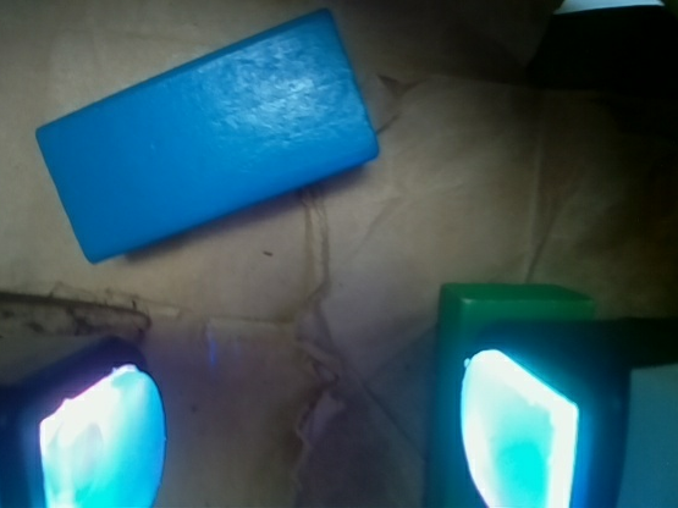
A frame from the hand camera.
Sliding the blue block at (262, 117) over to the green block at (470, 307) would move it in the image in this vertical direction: down.
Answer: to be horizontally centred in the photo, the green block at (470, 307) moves left.
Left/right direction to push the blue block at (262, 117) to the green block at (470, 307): right.
